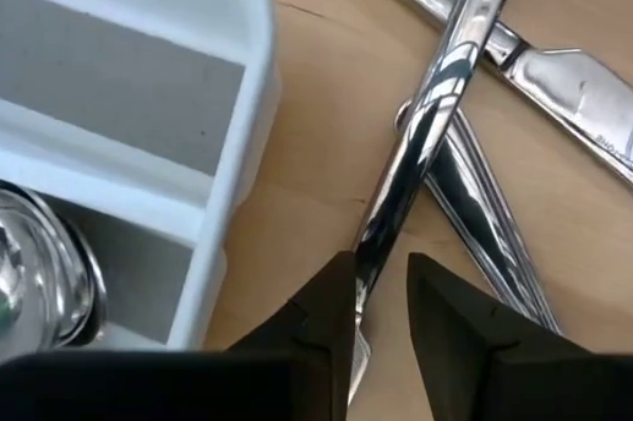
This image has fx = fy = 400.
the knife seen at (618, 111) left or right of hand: Right.
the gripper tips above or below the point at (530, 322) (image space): Above.
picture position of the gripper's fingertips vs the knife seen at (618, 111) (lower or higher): Lower.
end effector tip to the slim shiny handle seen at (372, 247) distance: 10 millimeters.
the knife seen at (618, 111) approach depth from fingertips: 18 millimeters.
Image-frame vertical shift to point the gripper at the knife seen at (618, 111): Up.
